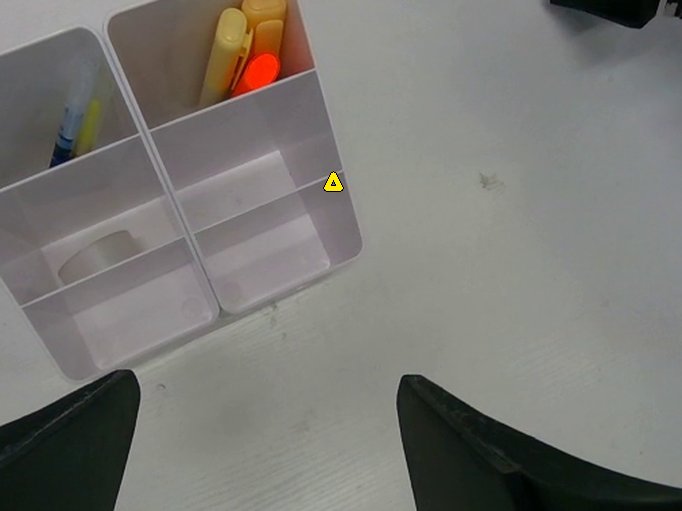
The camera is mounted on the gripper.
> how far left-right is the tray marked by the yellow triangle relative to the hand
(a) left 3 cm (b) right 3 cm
(b) right 3 cm
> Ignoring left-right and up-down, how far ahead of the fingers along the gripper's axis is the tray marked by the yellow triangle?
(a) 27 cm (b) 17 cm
(b) 17 cm
